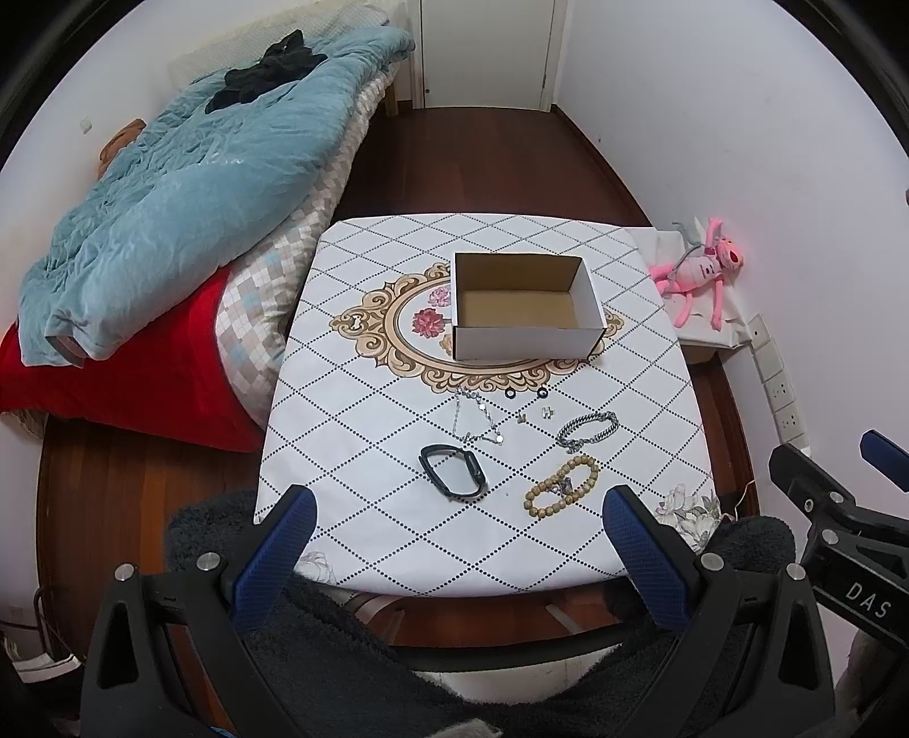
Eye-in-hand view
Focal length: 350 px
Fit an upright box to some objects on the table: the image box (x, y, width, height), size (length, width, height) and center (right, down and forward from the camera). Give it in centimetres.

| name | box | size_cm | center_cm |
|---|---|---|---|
| white cardboard box | [451, 251, 155, 110] | [18.4, 13.6, 6.6] | [9.0, -8.1, 43.4] |

